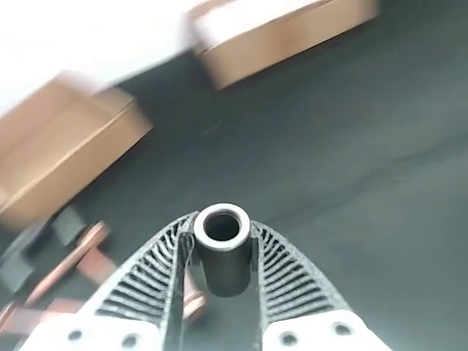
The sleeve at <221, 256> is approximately 2.0cm in width.
